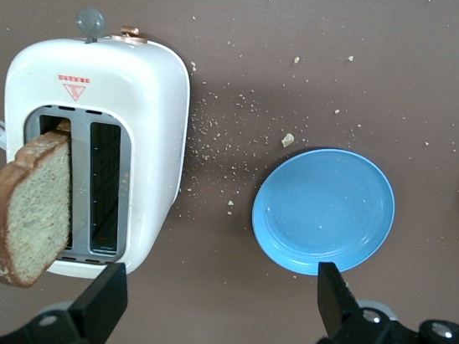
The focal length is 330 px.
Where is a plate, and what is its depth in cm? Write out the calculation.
Location: (323, 206)
Endpoints: (253, 221), (394, 200)
Size in pixels = √((394 − 253)² + (221 − 200)²) = 143 px
Actual size ≈ 19.6 cm
Distance from the camera = focal length × actual size ÷ size in pixels = 330 × 19.6 ÷ 143 = 45.2 cm
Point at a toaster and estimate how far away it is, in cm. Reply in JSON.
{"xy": [119, 88], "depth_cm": 25.4}
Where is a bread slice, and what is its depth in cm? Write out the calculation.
Location: (24, 216)
Endpoints: (23, 146), (23, 286)
Size in pixels = 286 − 146 = 140 px
Actual size ≈ 10.4 cm
Distance from the camera = focal length × actual size ÷ size in pixels = 330 × 10.4 ÷ 140 = 24.5 cm
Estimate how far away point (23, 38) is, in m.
0.390
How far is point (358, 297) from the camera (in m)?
0.524
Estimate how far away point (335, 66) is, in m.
0.409
